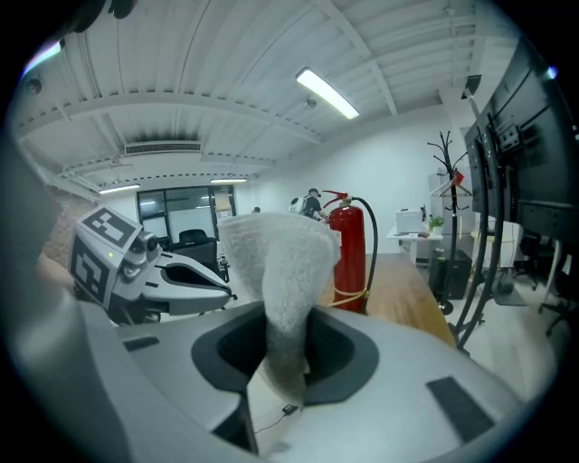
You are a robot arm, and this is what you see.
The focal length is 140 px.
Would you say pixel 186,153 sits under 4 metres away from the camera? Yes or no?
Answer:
Yes
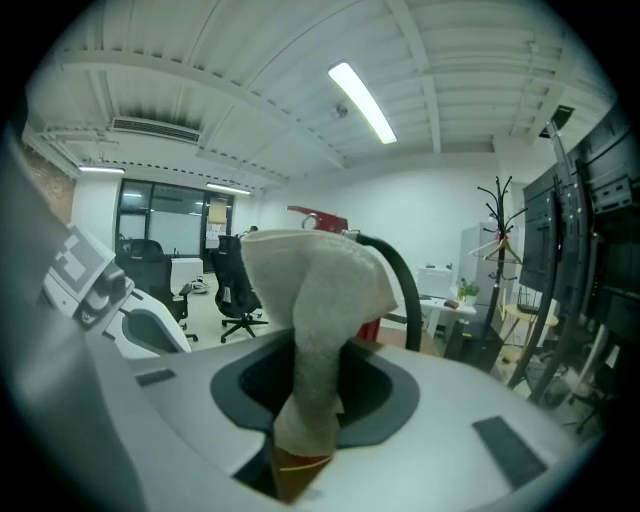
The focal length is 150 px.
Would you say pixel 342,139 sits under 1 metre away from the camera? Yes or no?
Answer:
No
